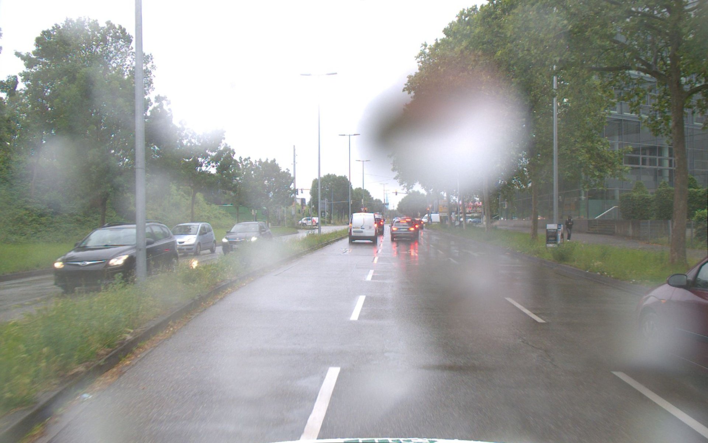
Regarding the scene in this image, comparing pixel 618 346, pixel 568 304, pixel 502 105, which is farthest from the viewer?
pixel 502 105

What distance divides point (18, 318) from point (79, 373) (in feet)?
9.16

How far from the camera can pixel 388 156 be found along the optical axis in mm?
63180

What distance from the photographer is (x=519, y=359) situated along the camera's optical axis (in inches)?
267

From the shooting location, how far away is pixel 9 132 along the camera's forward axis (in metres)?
21.4

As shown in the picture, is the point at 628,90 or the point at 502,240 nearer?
the point at 628,90

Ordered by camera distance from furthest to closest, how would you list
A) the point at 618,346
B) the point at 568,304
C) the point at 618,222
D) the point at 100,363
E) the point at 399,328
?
the point at 618,222
the point at 568,304
the point at 399,328
the point at 618,346
the point at 100,363

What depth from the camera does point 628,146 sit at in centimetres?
2789

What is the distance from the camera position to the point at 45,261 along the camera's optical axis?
2110 centimetres

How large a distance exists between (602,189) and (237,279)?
19421 millimetres

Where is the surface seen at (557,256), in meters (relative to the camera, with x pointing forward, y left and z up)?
(19.99, -6.65, -1.25)

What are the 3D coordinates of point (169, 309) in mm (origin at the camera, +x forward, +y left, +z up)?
(9113, 2906, -1330)

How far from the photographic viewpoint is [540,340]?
7.72 metres

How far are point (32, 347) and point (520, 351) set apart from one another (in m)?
5.19

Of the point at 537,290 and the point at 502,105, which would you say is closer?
the point at 537,290

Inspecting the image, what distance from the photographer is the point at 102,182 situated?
29937 millimetres

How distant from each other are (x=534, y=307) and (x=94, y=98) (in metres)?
27.4

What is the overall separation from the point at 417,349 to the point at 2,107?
60.5ft

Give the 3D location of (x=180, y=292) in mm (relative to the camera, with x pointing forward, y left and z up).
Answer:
(9938, 2995, -1177)

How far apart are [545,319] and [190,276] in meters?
6.73

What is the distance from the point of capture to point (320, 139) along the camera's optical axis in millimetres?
37956

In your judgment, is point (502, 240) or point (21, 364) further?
point (502, 240)

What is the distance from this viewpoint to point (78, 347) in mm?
5321
